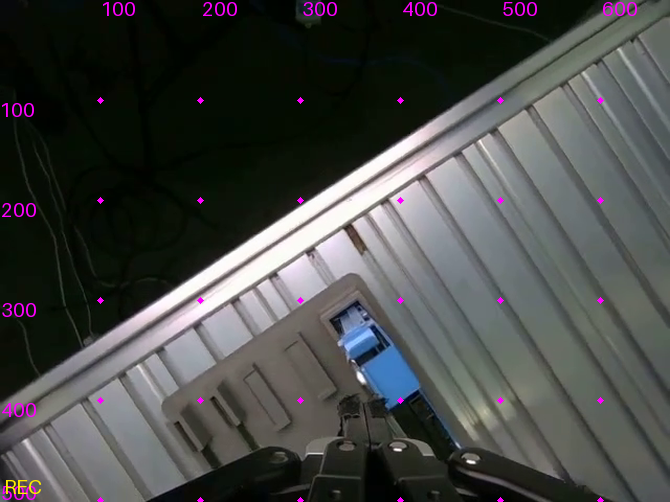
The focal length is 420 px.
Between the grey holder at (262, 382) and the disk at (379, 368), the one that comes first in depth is the disk.
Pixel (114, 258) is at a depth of 1176 mm.
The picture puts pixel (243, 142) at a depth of 1171 mm.
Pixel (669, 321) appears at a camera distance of 374 mm.
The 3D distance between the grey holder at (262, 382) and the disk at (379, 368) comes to 169 mm.
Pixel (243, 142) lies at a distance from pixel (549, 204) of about 958 mm.
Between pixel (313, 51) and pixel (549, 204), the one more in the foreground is pixel (549, 204).
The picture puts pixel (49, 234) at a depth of 1174 mm.
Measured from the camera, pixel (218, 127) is 1167 mm away.
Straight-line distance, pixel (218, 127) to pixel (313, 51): 349 mm.
